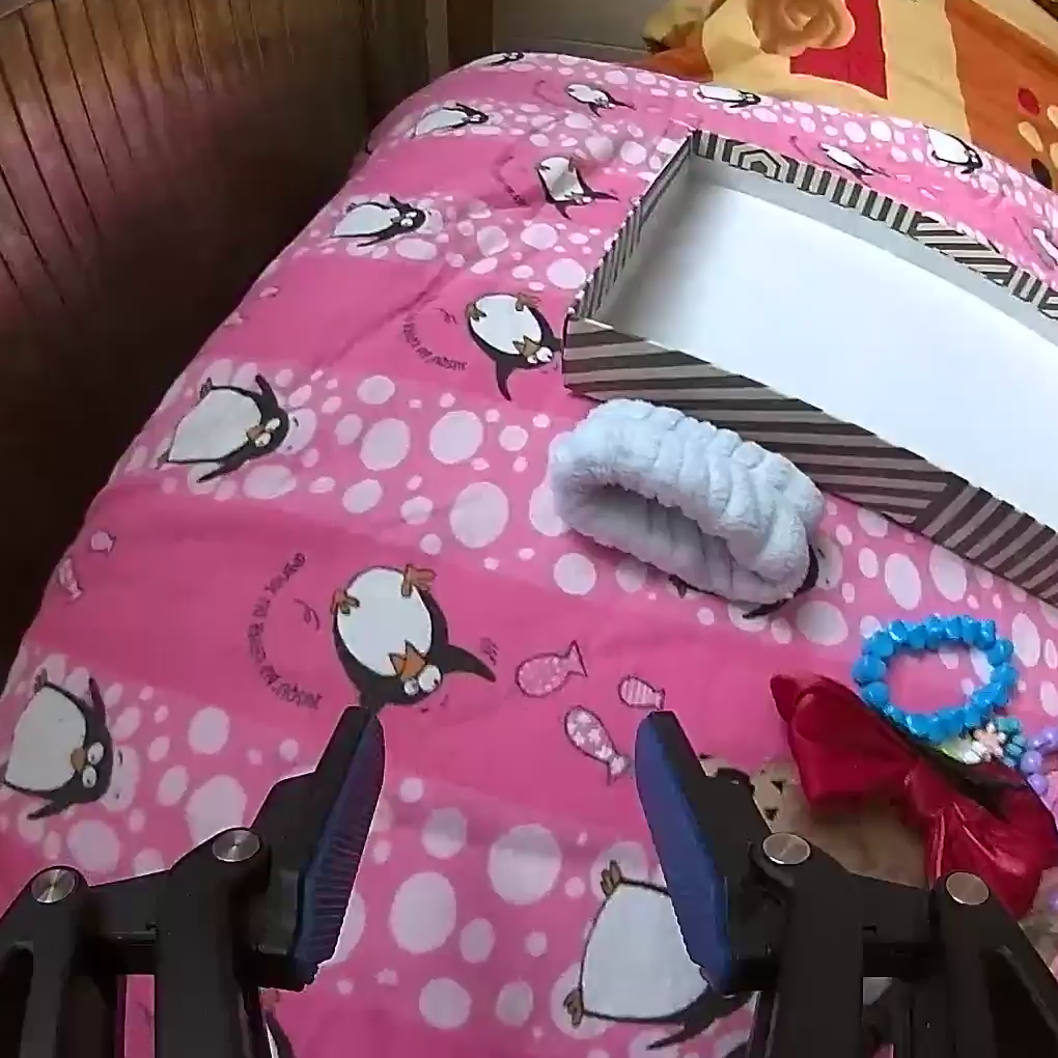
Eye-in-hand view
The red satin bow stays put; if you carried the striped shallow box at column 609, row 363 there, would you move it right or left across the image?
a) left
b) right

b

Where is the pale blue fluffy scrunchie relative to the red satin bow in the image, left or right?
a) right
b) left

b

Going by the picture alone, is the striped shallow box at column 609, row 363 up or down from the red satin bow? Pick one.
a) down
b) up

b

For the striped shallow box at column 609, row 363 to reach the red satin bow, which depth direction relative to the camera is needed: farther or closer?
a) closer
b) farther

a

Is the pale blue fluffy scrunchie wider than what fits between fingers that open to 3.2cm?
a) Yes
b) No

a

Does the pale blue fluffy scrunchie need to move down or up in the image so that it reaches the red satin bow?
a) down
b) up

a

